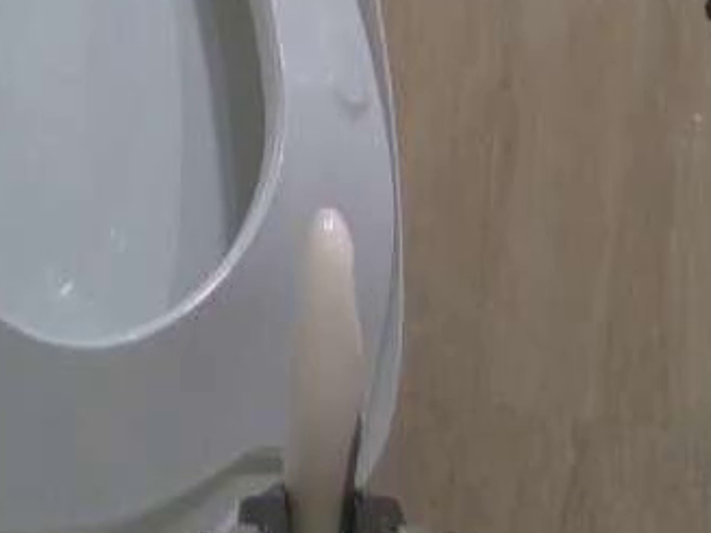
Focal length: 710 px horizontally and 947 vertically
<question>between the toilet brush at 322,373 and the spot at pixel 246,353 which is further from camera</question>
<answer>the spot at pixel 246,353</answer>
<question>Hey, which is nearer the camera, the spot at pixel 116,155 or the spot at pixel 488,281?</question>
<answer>the spot at pixel 116,155</answer>
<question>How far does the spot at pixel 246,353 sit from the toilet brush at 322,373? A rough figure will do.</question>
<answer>0.14 m</answer>
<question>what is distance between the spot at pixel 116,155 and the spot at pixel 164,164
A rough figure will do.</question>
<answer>0.03 m</answer>
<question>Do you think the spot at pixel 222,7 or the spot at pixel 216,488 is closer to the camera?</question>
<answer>the spot at pixel 216,488</answer>
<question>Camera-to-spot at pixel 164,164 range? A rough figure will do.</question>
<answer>0.38 m</answer>
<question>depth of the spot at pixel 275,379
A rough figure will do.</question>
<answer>0.34 m</answer>
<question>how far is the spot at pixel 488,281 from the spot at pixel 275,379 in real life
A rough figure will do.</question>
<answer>0.42 m</answer>
